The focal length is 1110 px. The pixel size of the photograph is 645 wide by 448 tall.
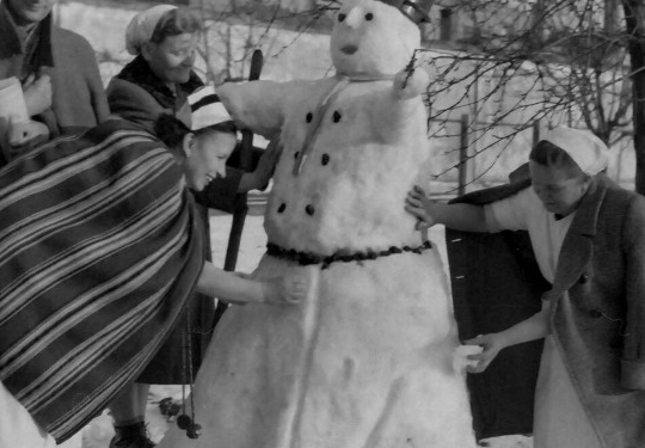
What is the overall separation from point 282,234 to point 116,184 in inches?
24.7

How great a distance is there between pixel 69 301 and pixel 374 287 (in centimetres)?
93

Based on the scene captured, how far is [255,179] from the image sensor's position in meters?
3.75

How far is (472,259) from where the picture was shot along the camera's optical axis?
3.79 m

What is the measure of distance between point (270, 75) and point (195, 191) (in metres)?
13.2

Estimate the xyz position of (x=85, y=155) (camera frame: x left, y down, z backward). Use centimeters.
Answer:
(68, -19, -321)

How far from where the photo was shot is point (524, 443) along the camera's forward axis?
4.63 meters

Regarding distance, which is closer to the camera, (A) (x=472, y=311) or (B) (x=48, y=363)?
(B) (x=48, y=363)

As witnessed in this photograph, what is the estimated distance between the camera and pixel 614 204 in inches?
134

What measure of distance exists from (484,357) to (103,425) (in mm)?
2021

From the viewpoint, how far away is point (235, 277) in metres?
3.38

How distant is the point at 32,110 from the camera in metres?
3.48

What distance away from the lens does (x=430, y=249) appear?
143 inches

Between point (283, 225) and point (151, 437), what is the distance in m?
1.46

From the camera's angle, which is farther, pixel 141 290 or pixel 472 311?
pixel 472 311

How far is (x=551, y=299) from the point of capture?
3459 mm

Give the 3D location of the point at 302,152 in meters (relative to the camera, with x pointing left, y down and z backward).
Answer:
(0.06, -0.23, -3.56)

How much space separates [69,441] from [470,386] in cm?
134

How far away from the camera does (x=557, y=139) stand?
338 cm

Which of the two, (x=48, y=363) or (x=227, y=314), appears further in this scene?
(x=227, y=314)

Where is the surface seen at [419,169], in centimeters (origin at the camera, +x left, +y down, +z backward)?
(-31, -18, -355)
